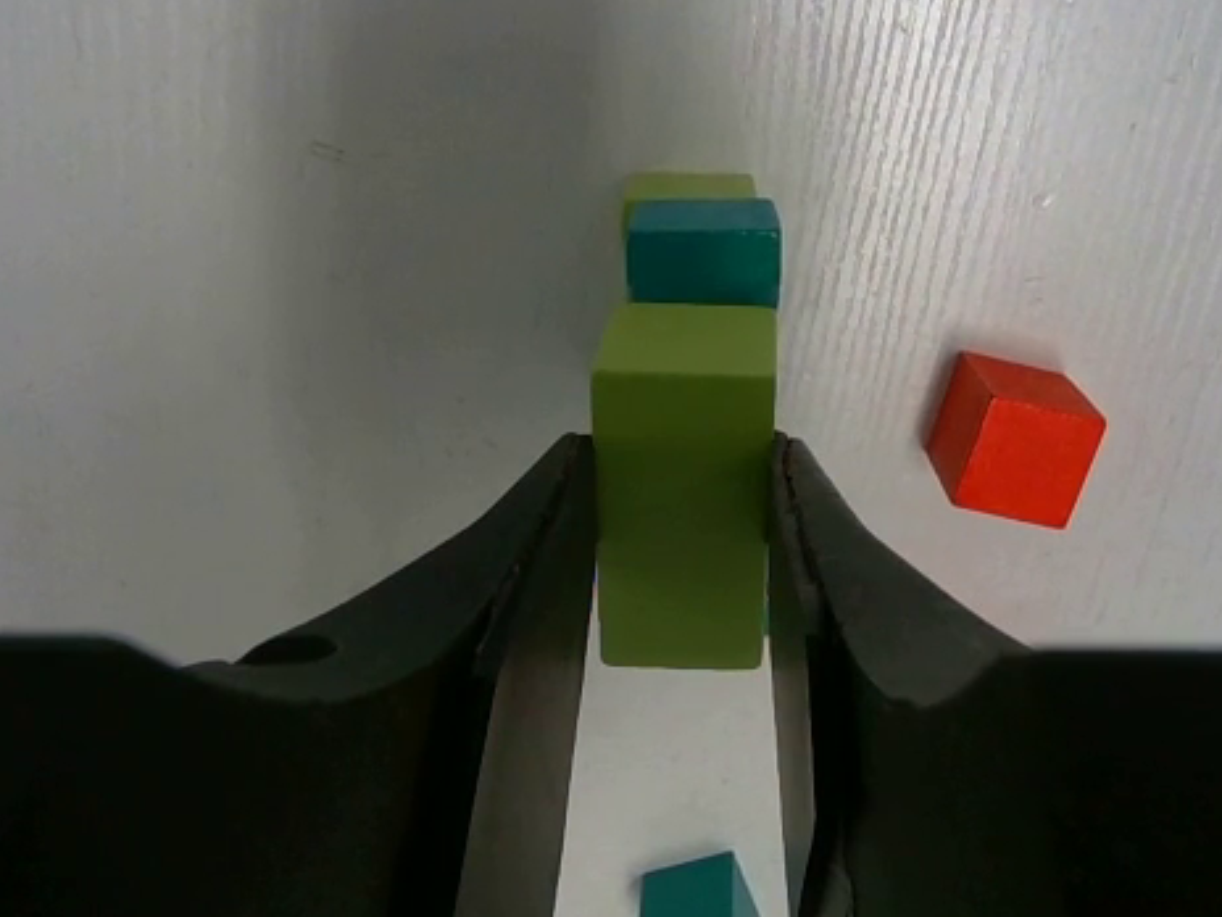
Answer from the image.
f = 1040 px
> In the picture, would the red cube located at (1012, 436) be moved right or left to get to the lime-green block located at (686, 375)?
Left
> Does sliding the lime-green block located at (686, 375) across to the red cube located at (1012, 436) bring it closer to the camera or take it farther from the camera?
Farther
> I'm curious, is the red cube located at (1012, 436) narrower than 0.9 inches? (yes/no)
No
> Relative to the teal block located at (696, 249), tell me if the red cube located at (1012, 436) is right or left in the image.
Right
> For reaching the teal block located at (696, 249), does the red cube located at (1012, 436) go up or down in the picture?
Up
